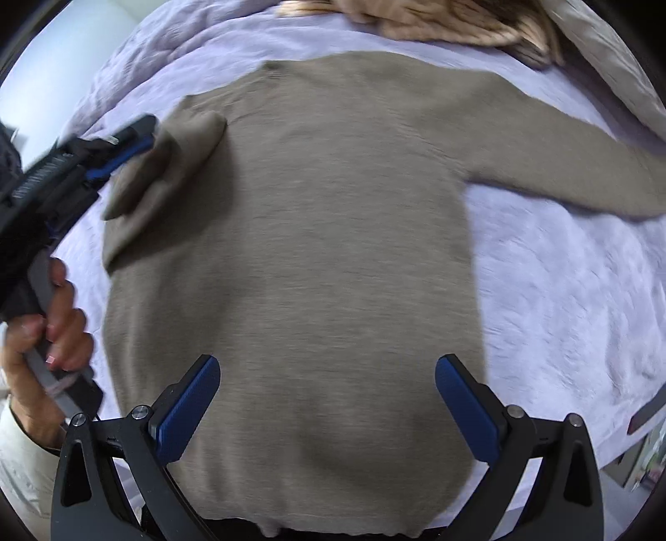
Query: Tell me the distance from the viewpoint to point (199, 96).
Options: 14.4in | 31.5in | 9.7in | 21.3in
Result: 9.7in
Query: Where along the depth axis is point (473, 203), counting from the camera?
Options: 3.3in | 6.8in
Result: 6.8in
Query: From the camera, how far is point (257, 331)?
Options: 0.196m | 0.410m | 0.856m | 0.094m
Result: 0.196m
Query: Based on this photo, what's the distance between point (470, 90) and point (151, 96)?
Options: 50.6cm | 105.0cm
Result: 50.6cm
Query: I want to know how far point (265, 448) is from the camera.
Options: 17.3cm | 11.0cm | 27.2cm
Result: 17.3cm
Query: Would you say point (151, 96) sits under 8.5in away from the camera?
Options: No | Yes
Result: No
